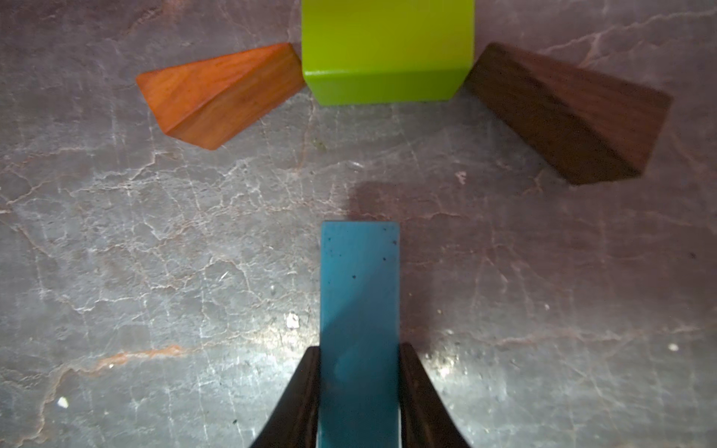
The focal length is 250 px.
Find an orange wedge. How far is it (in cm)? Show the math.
Location: (220, 93)
Endpoints: (215, 57), (233, 137)
Size in the image = sqrt((233 - 215)^2 + (137 - 57)^2) = 82 px
Actual size ≈ 3.4 cm
Distance = focal length * actual size / size in the image = 250 * 3.4 / 82 = 10.4 cm
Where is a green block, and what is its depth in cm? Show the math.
Location: (388, 50)
Endpoints: (301, 52), (474, 52)
Size in the image = 474 - 301 = 173 px
Actual size ≈ 6.1 cm
Distance = focal length * actual size / size in the image = 250 * 6.1 / 173 = 8.8 cm
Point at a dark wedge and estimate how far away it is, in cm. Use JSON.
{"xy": [566, 116], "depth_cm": 8.8}
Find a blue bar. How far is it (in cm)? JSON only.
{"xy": [359, 287], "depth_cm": 9.1}
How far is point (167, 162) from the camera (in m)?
0.130
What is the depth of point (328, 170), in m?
0.122
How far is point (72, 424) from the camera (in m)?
0.142
